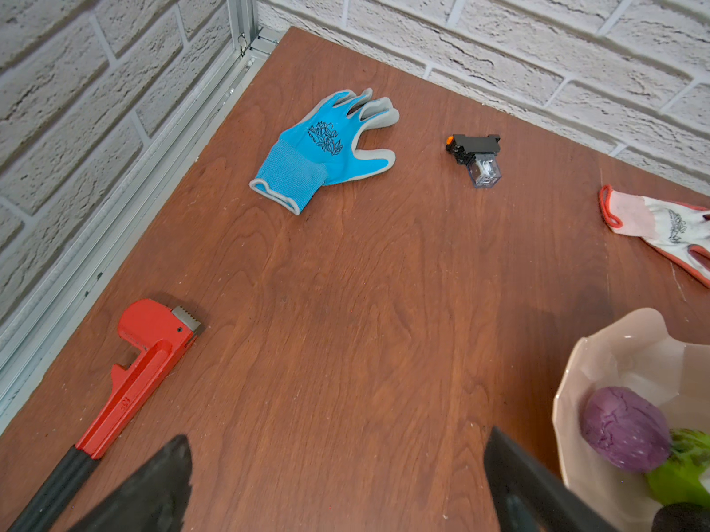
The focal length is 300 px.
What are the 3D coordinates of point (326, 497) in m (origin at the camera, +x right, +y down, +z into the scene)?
(-0.024, 0.176, 0.237)

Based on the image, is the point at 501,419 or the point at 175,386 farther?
the point at 501,419

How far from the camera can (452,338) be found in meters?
0.316

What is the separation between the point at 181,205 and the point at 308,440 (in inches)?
10.13

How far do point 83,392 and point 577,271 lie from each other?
0.534 metres

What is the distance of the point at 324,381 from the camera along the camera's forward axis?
27.3 cm

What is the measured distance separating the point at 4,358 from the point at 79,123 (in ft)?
0.712

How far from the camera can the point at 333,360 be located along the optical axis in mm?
282

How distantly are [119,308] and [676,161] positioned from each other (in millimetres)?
782

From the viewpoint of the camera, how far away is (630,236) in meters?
0.437

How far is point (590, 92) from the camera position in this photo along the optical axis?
455mm

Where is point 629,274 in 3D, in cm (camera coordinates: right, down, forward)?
(35.6, 1.1, 40.6)

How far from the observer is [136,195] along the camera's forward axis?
0.346 m

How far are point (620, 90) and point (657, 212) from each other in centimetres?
17.0

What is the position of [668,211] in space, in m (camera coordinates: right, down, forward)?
(0.448, -0.073, 0.451)

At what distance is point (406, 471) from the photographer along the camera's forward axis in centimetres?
25.7

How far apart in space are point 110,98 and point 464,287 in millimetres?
426

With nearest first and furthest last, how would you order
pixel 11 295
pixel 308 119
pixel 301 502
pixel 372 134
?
pixel 301 502 → pixel 11 295 → pixel 308 119 → pixel 372 134

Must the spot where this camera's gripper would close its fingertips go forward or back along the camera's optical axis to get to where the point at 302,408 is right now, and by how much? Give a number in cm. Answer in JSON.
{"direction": "forward", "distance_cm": 16.5}

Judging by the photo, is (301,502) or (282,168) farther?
(282,168)

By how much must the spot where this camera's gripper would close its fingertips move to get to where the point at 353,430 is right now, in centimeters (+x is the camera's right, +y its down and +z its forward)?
(0.2, 8.4, 16.7)

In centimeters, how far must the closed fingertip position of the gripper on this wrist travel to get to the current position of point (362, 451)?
19.0

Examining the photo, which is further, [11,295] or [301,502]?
[11,295]

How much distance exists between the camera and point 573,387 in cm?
28.5

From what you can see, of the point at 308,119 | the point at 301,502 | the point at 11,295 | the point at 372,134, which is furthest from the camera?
the point at 372,134

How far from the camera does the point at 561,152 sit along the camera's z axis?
483mm

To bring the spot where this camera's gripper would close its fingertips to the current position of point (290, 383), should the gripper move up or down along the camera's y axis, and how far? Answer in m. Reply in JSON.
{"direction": "down", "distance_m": 0.047}
